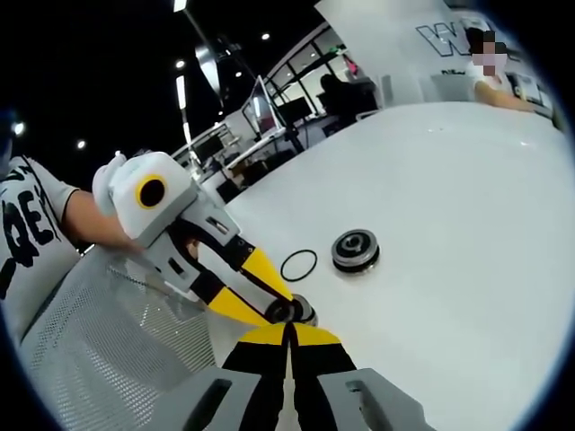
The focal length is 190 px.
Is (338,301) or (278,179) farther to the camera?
(278,179)

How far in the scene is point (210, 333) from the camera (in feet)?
0.572

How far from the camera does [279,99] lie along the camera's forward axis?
3.579 meters

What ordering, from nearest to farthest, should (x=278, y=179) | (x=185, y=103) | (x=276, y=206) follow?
(x=276, y=206), (x=278, y=179), (x=185, y=103)

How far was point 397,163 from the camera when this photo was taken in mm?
273

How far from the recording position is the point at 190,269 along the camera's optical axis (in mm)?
137

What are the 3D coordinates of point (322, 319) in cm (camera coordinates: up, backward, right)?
(-7.0, -13.6, 2.7)

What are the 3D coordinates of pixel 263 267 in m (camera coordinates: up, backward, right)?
(-0.029, -0.145, -0.020)

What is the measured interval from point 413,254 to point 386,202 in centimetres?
9.3

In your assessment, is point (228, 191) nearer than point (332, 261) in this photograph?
No

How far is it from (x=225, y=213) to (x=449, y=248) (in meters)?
0.202

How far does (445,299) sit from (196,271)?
0.618 feet

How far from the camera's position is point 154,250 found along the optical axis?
140 mm

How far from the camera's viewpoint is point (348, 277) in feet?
0.518

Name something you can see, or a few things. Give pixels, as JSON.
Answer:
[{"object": "loose black rubber ring", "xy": [298, 264]}]

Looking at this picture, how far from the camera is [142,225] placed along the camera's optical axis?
12.4cm

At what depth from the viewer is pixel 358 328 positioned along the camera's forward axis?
0.379 feet
